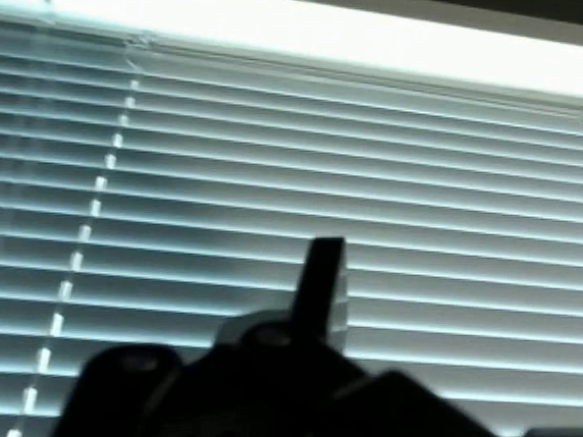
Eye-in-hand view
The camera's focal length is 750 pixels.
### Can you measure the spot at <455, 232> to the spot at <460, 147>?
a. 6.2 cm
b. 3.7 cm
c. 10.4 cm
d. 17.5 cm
c. 10.4 cm

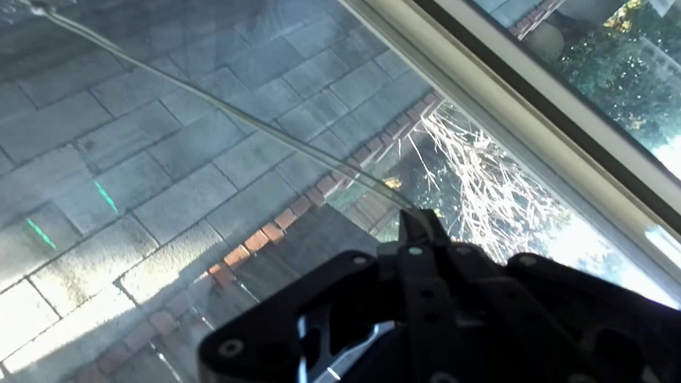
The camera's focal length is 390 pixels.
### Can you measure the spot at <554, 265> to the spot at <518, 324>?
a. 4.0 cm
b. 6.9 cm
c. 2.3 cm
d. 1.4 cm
a. 4.0 cm

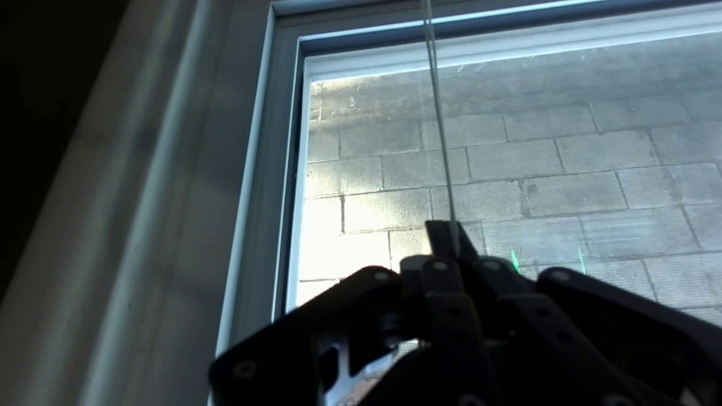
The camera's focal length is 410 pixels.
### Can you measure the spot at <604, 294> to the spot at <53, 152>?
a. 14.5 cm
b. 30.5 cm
b. 30.5 cm

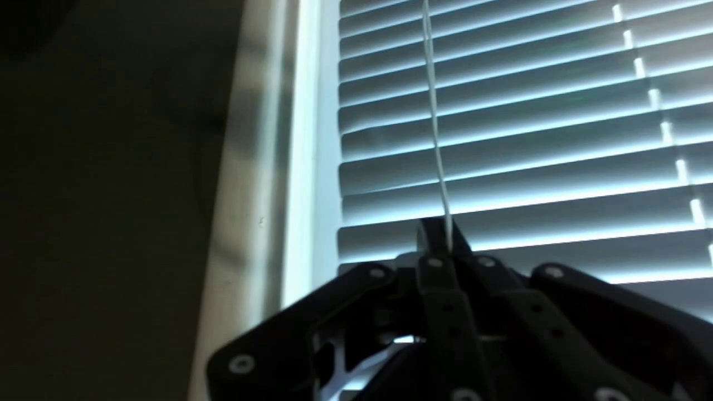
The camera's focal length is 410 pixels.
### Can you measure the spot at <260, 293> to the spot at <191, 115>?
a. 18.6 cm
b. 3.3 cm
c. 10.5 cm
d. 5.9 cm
a. 18.6 cm

